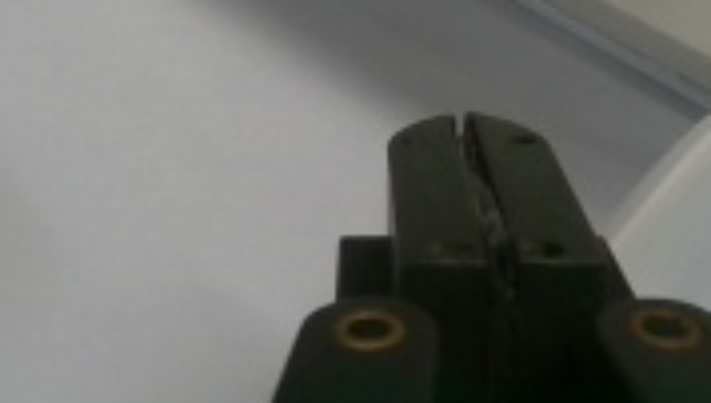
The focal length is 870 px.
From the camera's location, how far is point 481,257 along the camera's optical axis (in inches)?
3.21

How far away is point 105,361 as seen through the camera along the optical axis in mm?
173

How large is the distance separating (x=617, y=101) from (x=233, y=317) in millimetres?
96

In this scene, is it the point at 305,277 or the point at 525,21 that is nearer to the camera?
the point at 305,277

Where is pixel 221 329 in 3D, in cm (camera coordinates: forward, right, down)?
(17.5, -2.6, 2.5)

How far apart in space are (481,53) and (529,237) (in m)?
0.122

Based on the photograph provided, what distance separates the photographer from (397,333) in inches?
2.92

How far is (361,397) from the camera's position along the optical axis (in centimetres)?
6.6

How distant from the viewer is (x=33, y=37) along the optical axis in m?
0.207

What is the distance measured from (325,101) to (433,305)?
0.394ft

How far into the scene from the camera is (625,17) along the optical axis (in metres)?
0.185

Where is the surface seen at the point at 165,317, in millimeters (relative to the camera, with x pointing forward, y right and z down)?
(176, -37, 23)

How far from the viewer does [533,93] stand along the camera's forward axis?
0.636 feet

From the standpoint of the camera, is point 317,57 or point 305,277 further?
point 317,57

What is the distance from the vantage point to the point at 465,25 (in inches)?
7.99

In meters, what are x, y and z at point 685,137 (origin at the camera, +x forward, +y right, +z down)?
(0.182, 0.070, -0.014)

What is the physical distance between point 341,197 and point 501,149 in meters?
0.082

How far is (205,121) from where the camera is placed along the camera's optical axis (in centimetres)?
19.5

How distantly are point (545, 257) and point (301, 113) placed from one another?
0.396ft

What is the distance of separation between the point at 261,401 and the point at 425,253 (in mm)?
95
